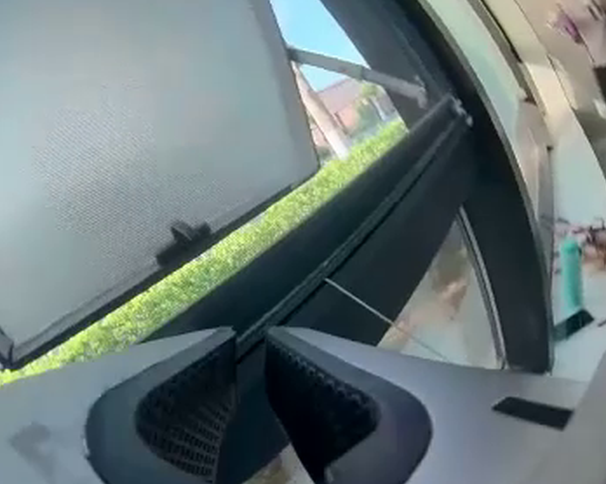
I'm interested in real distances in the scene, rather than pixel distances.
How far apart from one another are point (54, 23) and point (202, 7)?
0.291 metres

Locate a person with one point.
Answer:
[603,35]

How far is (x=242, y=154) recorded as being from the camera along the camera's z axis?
522mm

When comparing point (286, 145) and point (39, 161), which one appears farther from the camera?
point (286, 145)

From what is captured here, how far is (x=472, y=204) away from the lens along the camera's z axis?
20.18 inches

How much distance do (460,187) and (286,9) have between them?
1.673 ft

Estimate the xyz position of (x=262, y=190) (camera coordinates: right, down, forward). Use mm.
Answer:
(-89, -114, 571)

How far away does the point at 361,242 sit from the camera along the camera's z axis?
0.194m

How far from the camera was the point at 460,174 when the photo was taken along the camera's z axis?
13.49 inches

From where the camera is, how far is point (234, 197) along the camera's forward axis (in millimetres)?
525

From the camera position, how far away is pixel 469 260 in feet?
1.956

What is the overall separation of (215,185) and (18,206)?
35.1cm

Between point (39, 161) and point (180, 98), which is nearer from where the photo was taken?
point (39, 161)

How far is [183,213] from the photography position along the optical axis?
45.4cm

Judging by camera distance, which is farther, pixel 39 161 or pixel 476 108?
pixel 476 108

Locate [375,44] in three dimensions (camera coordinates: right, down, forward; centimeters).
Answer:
(14.9, -35.2, 40.6)

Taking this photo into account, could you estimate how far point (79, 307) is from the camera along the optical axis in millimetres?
347

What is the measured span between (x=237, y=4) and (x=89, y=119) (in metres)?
0.416
